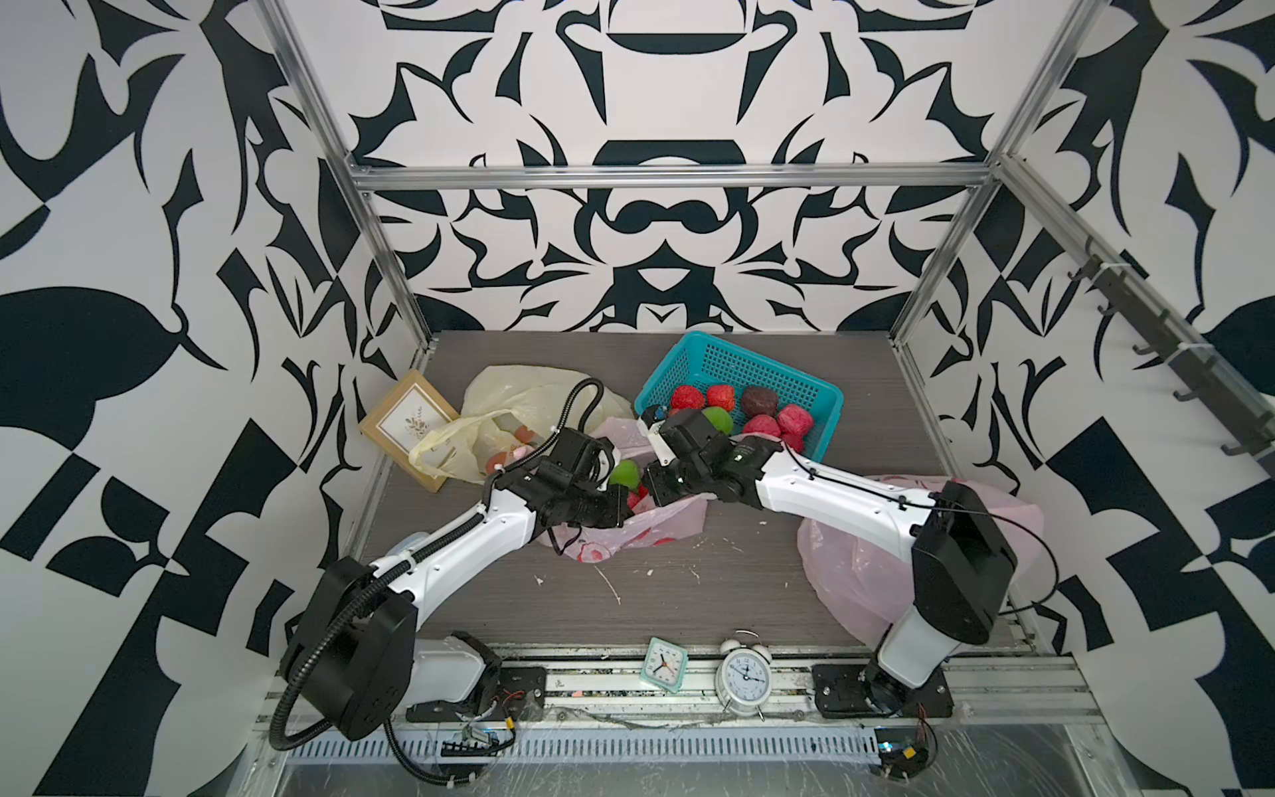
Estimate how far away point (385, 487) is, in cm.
101.6
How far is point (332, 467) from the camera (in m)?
0.922
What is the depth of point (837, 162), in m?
0.939
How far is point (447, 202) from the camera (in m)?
1.000
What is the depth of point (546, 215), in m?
1.028
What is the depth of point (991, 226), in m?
0.989
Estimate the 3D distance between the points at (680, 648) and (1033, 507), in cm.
57.8
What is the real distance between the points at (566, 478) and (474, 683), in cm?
28.1
